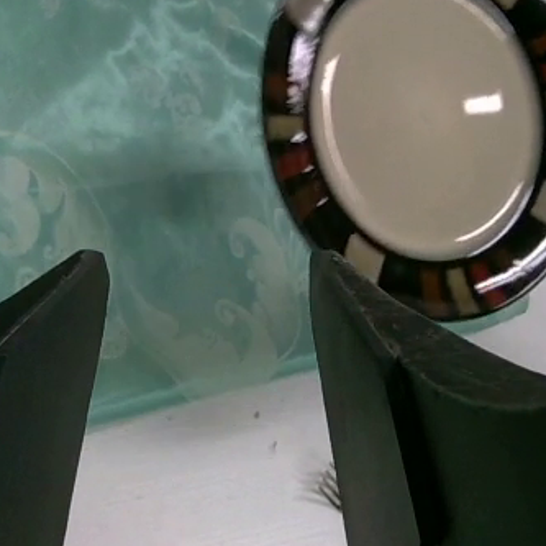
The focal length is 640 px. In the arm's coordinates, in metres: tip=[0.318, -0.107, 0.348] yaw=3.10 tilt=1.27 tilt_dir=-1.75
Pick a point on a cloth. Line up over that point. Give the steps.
Cloth: pixel (58, 87)
Going straight down, the gripper lands at: (30, 369)
Offset right in the picture ~ -0.002 m
Offset up in the picture ~ 0.209 m
Picture right, in the arm's axes = (cos(yaw), sin(yaw)) = (cos(3.10), sin(3.10)) = (-0.999, 0.042)
Picture up, in the arm's axes = (-sin(yaw), cos(yaw)) = (-0.042, -0.999)
Move = offset right * picture right + offset up * picture up = -0.002 * (-0.999, 0.042) + 0.209 * (-0.042, -0.999) = (-0.007, -0.209) m
New position = tip + move = (0.318, -0.107) + (-0.007, -0.209) = (0.311, -0.316) m
Length of the move = sqrt((-0.007)**2 + (-0.209)**2) = 0.209 m
Lined up before moving (within 0.02 m)? 0.209 >= 0.02, so no
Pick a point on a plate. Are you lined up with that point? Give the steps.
Plate: pixel (427, 91)
Going straight down, the gripper lands at: (30, 369)
Offset right in the picture ~ 0.172 m
Offset up in the picture ~ 0.137 m
Picture right, in the arm's axes = (cos(yaw), sin(yaw)) = (cos(3.10), sin(3.10)) = (-0.999, 0.042)
Picture up, in the arm's axes = (-sin(yaw), cos(yaw)) = (-0.042, -0.999)
Move = offset right * picture right + offset up * picture up = 0.172 * (-0.999, 0.042) + 0.137 * (-0.042, -0.999) = (-0.178, -0.130) m
New position = tip + move = (0.318, -0.107) + (-0.178, -0.130) = (0.140, -0.237) m
Length of the move = sqrt((-0.178)**2 + (-0.130)**2) = 0.220 m
Lined up (within 0.02 m)? 0.220 >= 0.02, so no
